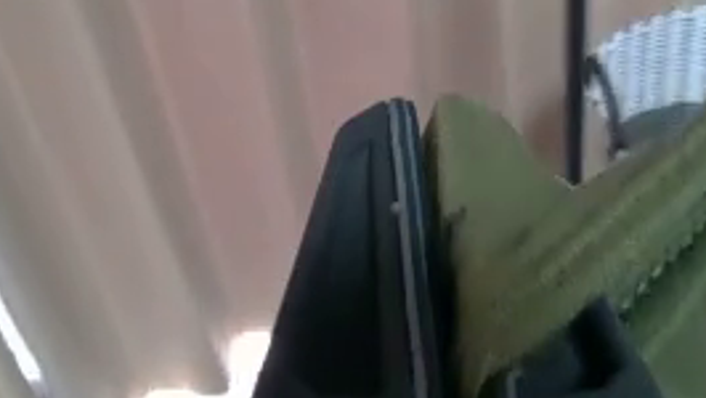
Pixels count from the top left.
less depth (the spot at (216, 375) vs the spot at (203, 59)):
the spot at (203, 59)
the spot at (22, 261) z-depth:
39.3 inches
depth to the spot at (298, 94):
43.0 inches
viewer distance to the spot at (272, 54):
40.4 inches
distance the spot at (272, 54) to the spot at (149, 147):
7.1 inches
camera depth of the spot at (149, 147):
39.6 inches
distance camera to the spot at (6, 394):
42.2 inches
